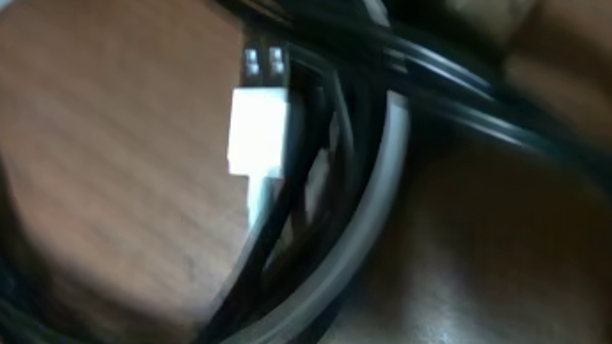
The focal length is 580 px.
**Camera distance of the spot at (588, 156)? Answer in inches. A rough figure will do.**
3 in

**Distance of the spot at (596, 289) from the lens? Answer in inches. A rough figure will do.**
4 in

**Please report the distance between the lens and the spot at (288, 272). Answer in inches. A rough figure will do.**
4 in

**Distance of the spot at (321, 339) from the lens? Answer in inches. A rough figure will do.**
5 in

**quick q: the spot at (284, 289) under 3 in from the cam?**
Nope

